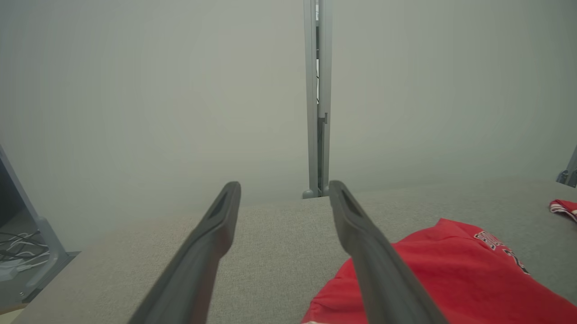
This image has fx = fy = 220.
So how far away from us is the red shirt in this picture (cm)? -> 20.6
